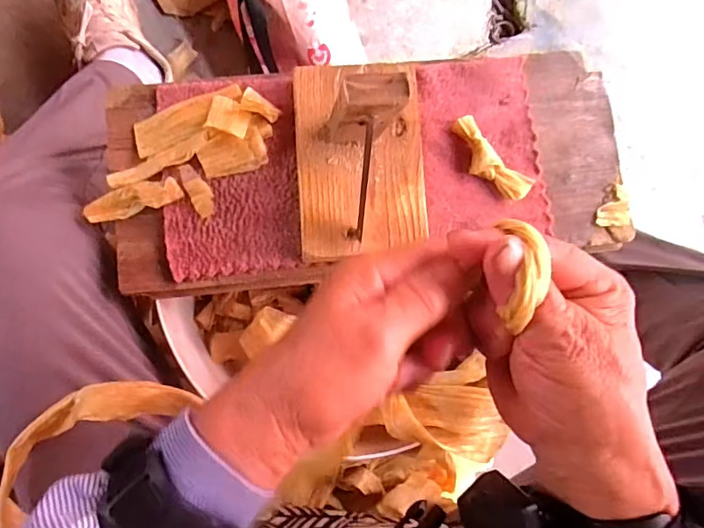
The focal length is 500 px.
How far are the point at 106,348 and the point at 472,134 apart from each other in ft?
1.008

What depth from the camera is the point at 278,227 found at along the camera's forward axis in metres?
0.366

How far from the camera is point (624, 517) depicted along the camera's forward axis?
221mm

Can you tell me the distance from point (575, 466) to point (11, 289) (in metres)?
0.333

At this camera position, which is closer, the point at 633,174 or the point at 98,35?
the point at 98,35

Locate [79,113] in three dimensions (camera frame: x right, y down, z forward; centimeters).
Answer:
(-27.3, -15.1, 48.3)

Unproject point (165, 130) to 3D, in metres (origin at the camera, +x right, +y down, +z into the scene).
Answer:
(-0.138, -0.099, 0.362)

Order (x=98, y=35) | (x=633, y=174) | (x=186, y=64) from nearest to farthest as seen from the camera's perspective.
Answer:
(x=98, y=35) → (x=186, y=64) → (x=633, y=174)

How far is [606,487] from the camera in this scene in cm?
22.2

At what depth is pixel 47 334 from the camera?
316 mm

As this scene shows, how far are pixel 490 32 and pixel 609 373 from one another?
68.4cm

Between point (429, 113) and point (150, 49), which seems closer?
point (429, 113)

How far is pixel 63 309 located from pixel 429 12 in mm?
652

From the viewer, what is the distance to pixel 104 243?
0.375 m

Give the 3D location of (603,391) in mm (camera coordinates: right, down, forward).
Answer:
(102, 52, 213)

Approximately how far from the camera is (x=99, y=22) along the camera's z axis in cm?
56.3

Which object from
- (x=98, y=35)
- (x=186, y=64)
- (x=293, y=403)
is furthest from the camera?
(x=186, y=64)

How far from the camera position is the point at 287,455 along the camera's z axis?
0.221 m

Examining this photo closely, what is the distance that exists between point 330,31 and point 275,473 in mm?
532

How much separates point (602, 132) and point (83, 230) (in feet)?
1.318

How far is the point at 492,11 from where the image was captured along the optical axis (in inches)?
30.17

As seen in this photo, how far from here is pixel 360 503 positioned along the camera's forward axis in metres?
0.460

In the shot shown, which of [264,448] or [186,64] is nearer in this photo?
[264,448]
